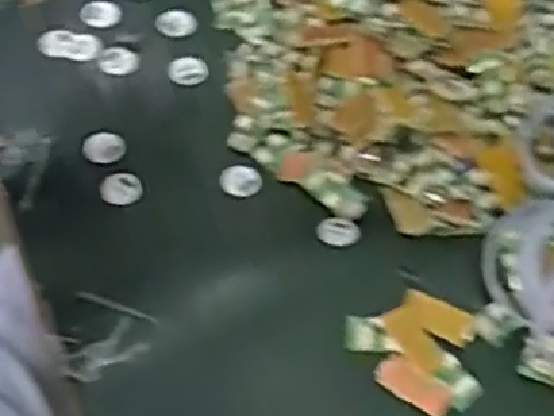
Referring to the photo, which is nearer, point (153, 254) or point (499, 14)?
point (153, 254)

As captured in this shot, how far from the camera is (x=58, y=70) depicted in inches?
18.02

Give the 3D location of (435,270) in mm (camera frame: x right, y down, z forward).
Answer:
(74, 29, 392)

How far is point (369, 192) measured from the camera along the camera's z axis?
0.41 metres

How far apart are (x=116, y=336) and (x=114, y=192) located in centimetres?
7.5

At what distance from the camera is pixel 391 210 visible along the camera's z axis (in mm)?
405

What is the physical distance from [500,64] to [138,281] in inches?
8.63

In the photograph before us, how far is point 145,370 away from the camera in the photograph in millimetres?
371

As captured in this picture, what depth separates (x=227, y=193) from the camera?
416mm

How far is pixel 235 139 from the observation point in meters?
0.43

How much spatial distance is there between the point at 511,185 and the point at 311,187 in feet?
0.32

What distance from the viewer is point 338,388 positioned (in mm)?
369

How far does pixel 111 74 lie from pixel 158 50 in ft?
0.10

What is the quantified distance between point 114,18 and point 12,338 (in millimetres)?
212

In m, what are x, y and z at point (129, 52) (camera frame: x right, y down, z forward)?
(-0.079, -0.083, 0.454)

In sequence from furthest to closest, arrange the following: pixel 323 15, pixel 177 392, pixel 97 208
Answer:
pixel 323 15 → pixel 97 208 → pixel 177 392

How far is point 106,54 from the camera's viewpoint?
17.87 inches

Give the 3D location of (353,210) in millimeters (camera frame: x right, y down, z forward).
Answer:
(37, 1, 406)

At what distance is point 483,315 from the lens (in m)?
0.39

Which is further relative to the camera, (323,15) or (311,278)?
(323,15)

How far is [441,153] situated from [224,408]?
16.1cm

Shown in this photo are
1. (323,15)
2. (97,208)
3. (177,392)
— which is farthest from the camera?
(323,15)
